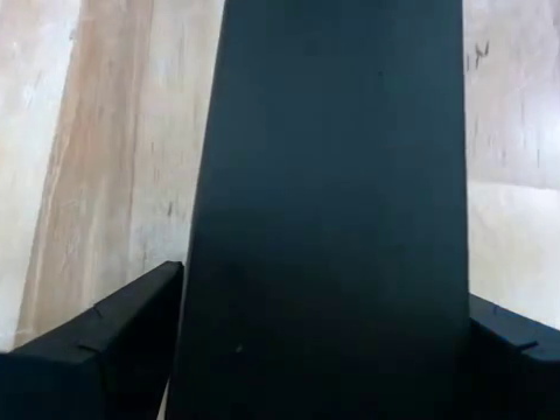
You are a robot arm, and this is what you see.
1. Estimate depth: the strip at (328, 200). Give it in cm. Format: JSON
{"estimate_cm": 7.0}
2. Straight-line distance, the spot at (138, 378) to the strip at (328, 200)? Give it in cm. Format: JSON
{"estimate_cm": 5.0}
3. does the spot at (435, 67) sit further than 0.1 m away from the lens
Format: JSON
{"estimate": false}
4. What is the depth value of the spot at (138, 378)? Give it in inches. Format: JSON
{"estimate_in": 2.8}
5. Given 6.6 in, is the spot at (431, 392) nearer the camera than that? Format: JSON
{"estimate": true}
